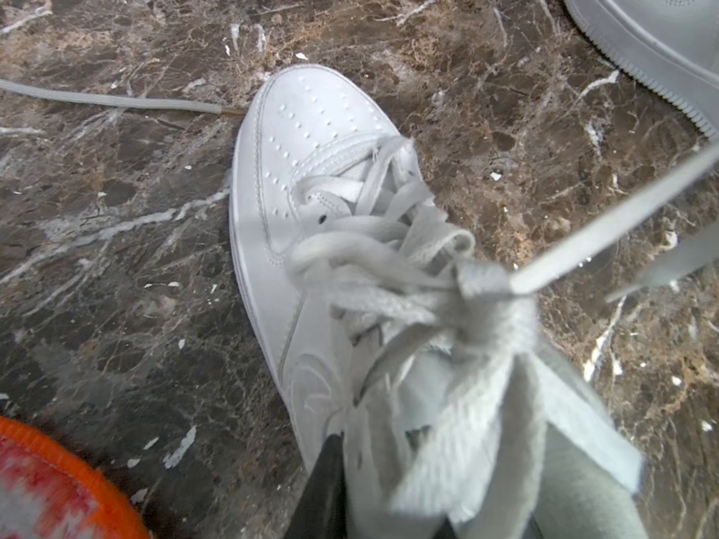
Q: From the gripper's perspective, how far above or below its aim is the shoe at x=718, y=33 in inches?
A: 4.4 inches up
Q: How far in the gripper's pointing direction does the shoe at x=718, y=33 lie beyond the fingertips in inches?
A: 8.5 inches
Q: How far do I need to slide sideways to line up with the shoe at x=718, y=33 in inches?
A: 9.9 inches right
